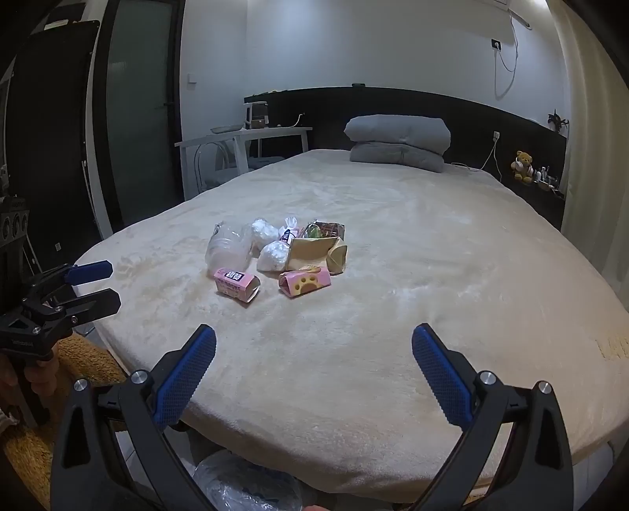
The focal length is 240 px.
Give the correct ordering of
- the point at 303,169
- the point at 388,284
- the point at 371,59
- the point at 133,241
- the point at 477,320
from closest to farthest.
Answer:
1. the point at 477,320
2. the point at 388,284
3. the point at 133,241
4. the point at 303,169
5. the point at 371,59

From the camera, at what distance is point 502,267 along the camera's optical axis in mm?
357

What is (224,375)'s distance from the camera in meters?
0.237

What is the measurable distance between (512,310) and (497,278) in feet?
0.273

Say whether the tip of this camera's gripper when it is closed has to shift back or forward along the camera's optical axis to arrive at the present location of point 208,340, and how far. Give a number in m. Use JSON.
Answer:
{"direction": "back", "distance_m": 0.031}

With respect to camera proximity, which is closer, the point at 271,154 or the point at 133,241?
the point at 133,241

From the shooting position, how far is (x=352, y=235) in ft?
1.537

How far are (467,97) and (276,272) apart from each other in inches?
81.60

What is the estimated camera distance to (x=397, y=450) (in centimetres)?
16.2

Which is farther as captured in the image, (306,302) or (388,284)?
(388,284)

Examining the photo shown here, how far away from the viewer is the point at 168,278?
0.354 m

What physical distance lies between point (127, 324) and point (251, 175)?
2.988 ft

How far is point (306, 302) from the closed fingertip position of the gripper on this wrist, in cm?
17.6

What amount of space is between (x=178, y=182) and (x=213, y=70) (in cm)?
105.7

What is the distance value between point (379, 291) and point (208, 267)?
0.261 metres

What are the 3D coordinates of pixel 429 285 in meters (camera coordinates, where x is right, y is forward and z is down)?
(0.177, 0.329, 0.037)

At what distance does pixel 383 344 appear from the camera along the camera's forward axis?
0.814 ft

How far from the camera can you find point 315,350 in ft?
0.831

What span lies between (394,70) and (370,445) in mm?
2205

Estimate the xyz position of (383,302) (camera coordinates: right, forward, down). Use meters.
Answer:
(0.094, 0.302, 0.054)

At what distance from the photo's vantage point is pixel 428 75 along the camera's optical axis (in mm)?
1330

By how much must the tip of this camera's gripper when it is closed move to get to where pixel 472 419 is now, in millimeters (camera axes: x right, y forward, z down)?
(46, -82, 10)

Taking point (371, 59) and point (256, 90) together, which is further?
point (256, 90)

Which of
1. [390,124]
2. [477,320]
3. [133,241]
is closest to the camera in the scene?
[477,320]

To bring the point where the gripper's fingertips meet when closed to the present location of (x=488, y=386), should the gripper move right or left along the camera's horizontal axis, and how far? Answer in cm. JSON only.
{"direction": "right", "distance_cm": 5.6}

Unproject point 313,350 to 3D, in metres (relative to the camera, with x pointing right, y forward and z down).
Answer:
(0.002, 0.254, 0.098)

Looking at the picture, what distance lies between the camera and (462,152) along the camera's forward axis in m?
1.495
